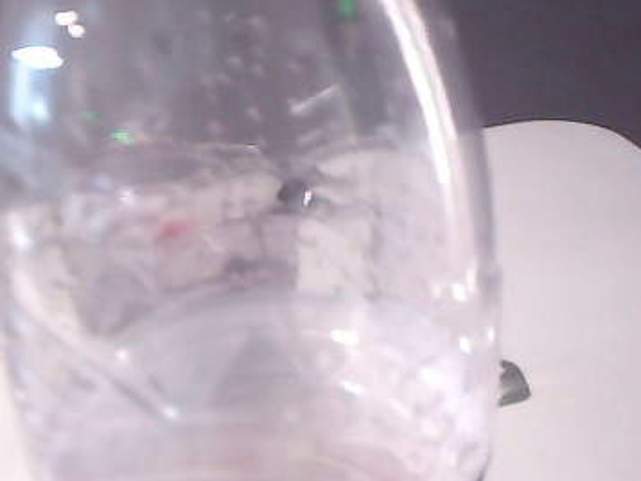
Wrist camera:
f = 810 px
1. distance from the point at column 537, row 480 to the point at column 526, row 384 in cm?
~5.5 cm
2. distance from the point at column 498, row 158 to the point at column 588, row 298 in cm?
~18.2 cm
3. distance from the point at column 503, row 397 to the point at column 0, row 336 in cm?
~23.1 cm
